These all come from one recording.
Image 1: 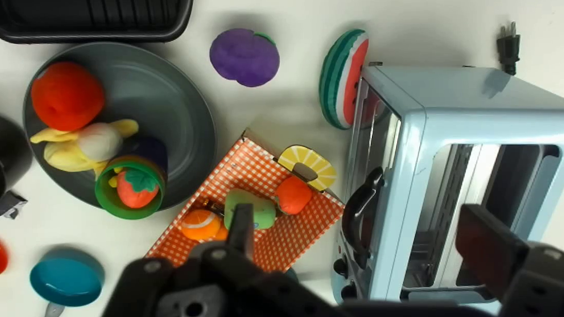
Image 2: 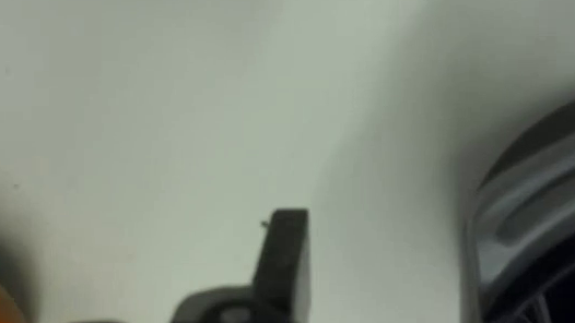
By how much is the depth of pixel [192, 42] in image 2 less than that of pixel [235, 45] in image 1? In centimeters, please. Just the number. 22.3
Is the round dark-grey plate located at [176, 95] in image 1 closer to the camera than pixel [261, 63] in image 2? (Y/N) N
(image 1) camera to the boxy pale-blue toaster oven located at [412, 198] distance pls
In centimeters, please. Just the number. 38.3
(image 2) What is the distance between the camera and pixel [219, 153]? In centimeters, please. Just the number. 23.6
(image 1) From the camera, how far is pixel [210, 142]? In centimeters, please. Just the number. 52.8
